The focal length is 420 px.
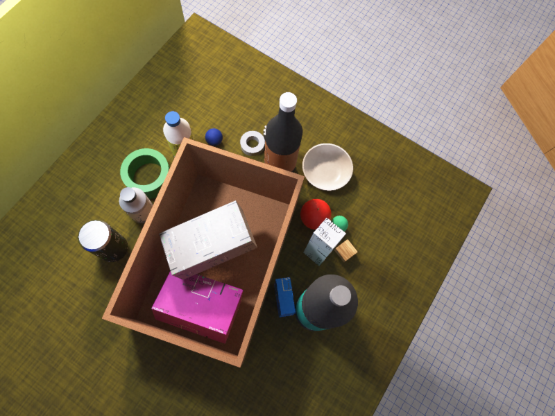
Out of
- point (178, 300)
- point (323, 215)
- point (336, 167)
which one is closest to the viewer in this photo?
point (178, 300)

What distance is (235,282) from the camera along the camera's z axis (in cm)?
93.4

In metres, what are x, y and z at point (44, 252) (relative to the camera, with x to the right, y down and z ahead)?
(-0.525, 0.099, 0.938)

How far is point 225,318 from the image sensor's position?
2.727ft

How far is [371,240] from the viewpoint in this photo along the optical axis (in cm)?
98.2

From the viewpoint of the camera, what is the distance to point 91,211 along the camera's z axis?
972mm

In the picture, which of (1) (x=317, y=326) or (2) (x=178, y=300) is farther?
(2) (x=178, y=300)

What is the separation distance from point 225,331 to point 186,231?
0.21 m

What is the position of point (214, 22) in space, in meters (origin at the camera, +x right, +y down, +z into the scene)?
(-0.313, -0.926, 2.081)

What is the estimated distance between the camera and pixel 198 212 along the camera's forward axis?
3.217ft

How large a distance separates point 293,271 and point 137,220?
37.3cm

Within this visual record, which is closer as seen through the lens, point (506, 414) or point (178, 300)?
point (178, 300)

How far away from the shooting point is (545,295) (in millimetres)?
1733

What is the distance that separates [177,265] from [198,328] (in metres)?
0.14

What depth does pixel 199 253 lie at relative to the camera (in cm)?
81.1

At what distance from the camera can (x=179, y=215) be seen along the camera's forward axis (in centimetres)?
97.0

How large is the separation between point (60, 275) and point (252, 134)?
1.789ft

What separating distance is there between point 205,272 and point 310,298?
1.073 ft

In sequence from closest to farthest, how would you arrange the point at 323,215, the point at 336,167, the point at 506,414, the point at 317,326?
1. the point at 317,326
2. the point at 323,215
3. the point at 336,167
4. the point at 506,414

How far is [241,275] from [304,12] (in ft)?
5.46

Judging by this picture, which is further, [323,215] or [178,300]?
[323,215]

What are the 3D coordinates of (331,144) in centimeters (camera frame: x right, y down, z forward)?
(13.3, -15.5, 101.9)

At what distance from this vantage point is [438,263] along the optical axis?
97.3 cm
